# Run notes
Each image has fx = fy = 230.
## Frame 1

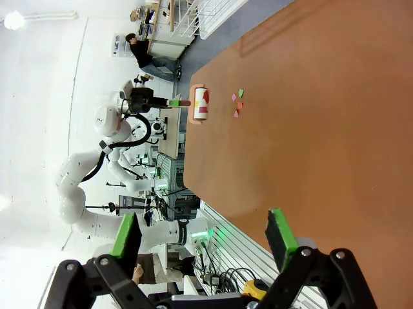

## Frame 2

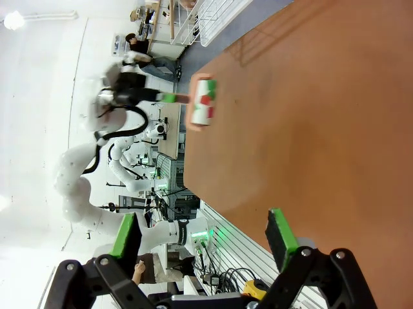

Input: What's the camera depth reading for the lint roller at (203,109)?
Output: That's 0.53 m.
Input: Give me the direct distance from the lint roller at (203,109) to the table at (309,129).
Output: Looks like 0.24 m.
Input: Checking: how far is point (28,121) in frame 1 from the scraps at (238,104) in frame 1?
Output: It comes to 4.02 m.
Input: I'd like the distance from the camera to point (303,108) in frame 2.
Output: 0.45 m from the camera.
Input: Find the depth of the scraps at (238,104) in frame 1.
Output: 0.73 m.
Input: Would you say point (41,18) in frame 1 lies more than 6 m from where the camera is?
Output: no
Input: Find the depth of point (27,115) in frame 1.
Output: The camera is 3.13 m from point (27,115) in frame 1.
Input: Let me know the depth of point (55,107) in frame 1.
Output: About 3.31 m.
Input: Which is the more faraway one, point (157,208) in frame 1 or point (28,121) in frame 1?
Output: point (28,121) in frame 1
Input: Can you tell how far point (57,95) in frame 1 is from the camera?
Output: I'd say 3.29 m.
